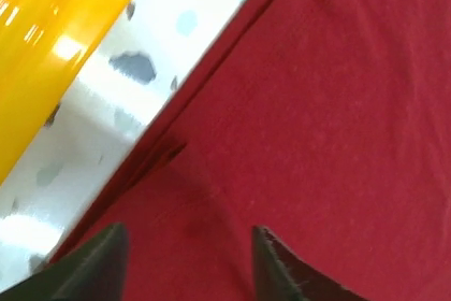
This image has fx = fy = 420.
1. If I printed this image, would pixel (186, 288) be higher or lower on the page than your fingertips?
lower
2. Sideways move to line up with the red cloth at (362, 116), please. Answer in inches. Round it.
4 inches right
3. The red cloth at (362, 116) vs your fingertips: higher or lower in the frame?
higher
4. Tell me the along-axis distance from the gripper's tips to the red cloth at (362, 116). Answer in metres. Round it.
about 0.09 metres
